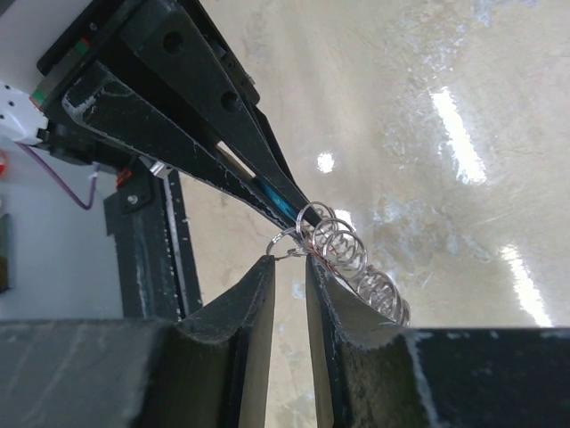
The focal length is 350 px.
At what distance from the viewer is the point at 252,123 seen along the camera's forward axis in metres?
0.15

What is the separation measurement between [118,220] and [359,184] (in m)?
0.40

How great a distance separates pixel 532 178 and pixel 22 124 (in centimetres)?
53.4

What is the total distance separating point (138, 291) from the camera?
0.51 m

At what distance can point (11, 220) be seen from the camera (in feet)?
2.42

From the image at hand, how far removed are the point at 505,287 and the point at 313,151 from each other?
0.777 ft

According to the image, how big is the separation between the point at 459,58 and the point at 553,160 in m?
0.13

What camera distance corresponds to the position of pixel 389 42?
1.246 feet

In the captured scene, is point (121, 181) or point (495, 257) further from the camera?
point (121, 181)

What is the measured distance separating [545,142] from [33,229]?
0.84 m

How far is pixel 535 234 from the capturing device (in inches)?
11.51

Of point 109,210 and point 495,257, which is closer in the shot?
point 495,257

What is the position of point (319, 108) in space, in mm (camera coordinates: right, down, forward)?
(32, -131, 413)

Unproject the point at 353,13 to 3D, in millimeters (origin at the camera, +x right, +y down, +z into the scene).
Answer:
(72, -241, 407)

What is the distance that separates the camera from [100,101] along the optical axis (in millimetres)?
119

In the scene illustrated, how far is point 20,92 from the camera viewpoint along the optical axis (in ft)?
1.29

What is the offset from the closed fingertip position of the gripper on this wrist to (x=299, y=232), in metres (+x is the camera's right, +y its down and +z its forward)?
(0.005, -0.011, 0.029)

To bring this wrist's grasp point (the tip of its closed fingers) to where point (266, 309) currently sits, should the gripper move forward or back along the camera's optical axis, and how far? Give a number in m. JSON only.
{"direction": "back", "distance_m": 0.053}

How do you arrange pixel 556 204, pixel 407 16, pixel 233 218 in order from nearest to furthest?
pixel 556 204
pixel 407 16
pixel 233 218

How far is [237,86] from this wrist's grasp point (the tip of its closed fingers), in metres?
0.09

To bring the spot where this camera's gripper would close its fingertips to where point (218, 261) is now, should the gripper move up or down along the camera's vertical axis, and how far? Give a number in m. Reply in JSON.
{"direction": "down", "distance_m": 0.037}

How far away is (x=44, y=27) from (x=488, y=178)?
0.33 m

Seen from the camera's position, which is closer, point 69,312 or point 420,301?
point 420,301

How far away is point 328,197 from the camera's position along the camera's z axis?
0.39 m

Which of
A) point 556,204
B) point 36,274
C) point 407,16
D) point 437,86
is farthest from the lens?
point 36,274

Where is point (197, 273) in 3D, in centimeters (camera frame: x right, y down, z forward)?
(-12.8, 7.3, 47.2)

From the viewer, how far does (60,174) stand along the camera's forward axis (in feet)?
2.18
